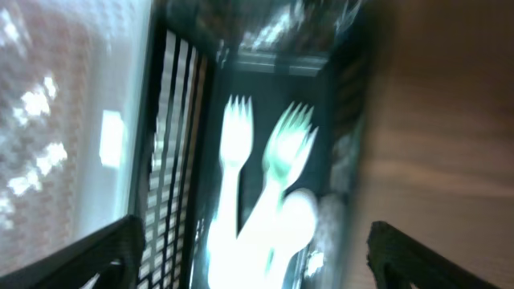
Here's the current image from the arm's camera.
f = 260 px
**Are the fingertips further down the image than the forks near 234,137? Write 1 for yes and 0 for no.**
1

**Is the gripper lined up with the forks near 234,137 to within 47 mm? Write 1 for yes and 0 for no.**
1

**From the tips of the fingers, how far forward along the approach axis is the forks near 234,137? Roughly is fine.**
138 mm

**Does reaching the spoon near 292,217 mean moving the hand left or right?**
Right

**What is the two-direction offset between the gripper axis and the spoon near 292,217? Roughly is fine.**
Right 31 mm / down 76 mm

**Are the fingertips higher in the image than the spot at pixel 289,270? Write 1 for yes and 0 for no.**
1

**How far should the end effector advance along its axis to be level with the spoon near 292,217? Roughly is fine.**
102 mm

